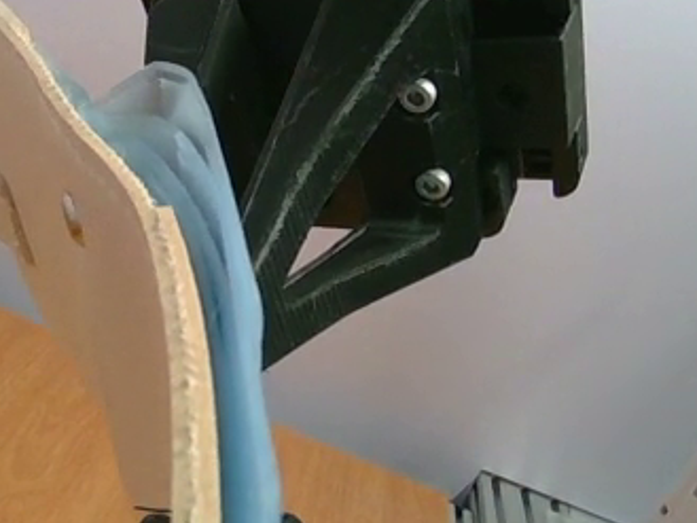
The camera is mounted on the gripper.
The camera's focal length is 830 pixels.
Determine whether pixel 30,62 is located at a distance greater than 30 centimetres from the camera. No
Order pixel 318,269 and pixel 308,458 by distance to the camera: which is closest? Pixel 318,269
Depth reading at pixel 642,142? Approx. 73.3 centimetres
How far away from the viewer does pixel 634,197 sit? Approx. 74.8 centimetres
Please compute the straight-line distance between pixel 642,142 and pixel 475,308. Approx. 19.7 centimetres
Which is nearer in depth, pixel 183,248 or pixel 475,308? Pixel 183,248
